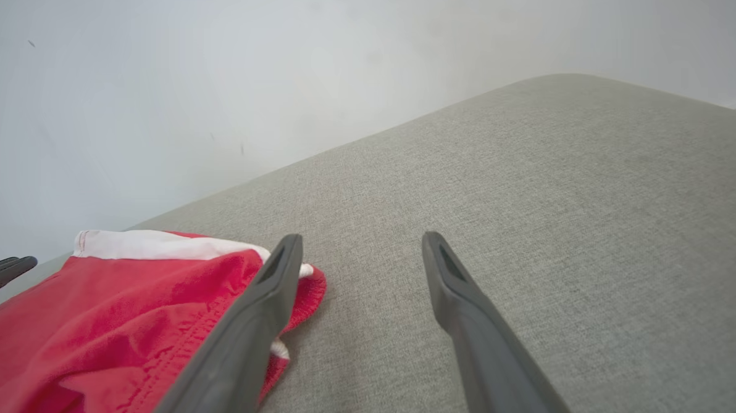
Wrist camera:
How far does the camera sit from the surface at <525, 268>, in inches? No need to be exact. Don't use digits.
Six inches.
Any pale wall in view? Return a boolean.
True
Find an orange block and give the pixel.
Not found.
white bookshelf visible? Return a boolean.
False
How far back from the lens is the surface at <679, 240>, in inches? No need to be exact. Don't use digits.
Five inches.
